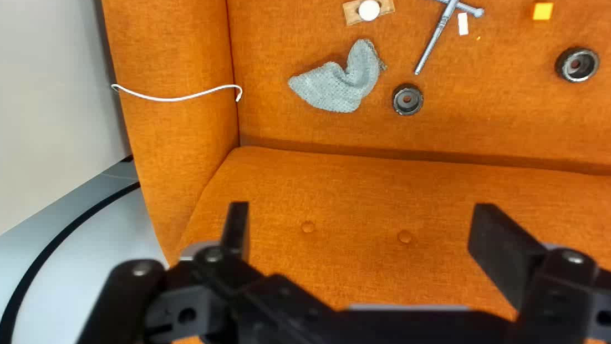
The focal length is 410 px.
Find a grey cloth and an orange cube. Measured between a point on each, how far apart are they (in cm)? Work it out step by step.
Grey cloth: at (341, 84), depth ≈ 79.9 cm
Orange cube: at (543, 12), depth ≈ 69.5 cm
Gap across the image ≈ 34.4 cm
Depth gap = 79.9 − 69.5 = 10.4 cm
Straight-line distance = √(gap across the image² + depth gap²) = √(34.4² + 10.4²) = 35.9 cm
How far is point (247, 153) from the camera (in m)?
0.947
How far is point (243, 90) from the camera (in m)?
0.949
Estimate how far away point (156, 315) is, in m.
0.101
